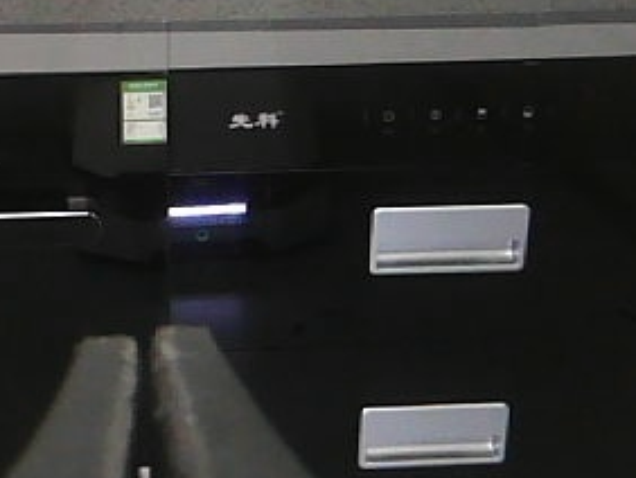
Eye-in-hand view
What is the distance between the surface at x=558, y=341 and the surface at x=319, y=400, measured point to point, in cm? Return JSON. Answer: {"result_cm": 25.9}
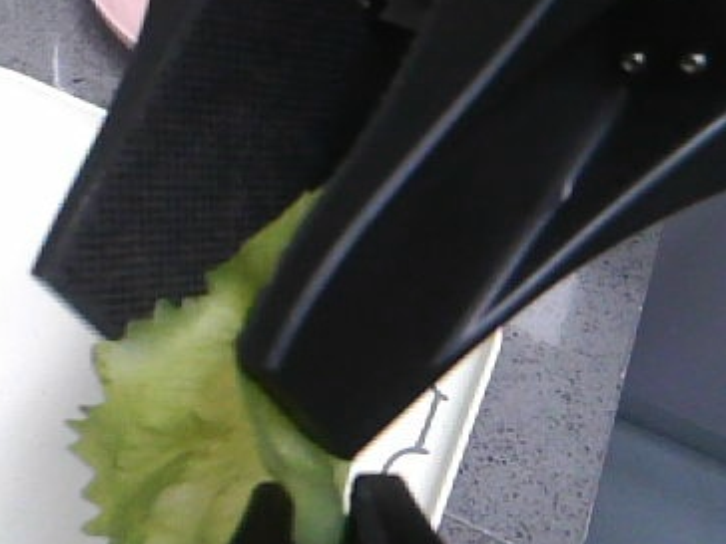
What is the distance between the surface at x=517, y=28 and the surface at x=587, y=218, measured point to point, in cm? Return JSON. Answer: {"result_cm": 3.1}
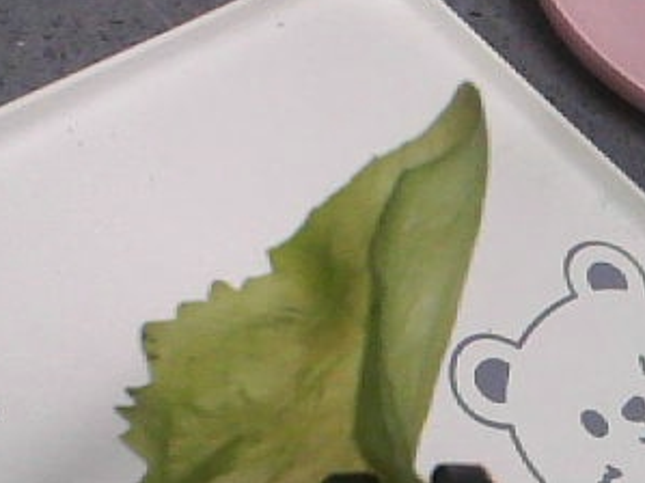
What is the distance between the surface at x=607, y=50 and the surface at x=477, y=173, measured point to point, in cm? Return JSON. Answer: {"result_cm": 36.7}
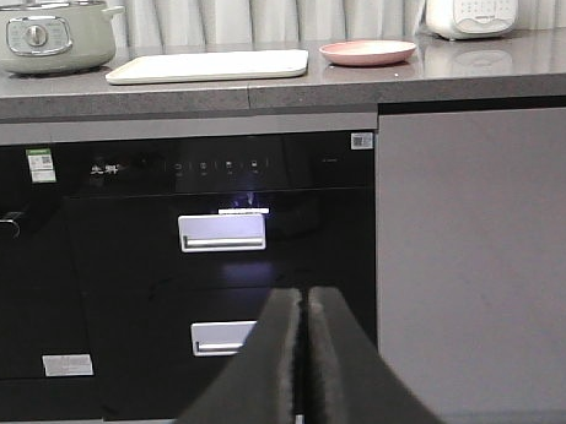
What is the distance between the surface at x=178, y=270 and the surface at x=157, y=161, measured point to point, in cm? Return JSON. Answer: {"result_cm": 23.0}
